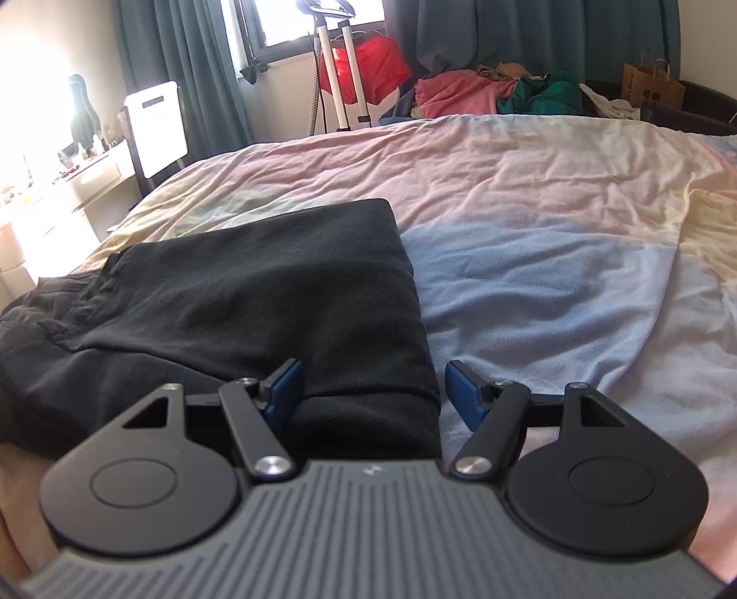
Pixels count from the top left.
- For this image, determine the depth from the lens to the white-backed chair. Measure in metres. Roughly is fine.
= 1.10
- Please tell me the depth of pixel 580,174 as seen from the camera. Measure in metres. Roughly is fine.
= 0.38
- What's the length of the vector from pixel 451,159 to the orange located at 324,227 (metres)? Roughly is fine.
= Not in the image
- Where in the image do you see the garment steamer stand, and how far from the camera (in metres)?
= 331,71, 0.99 m
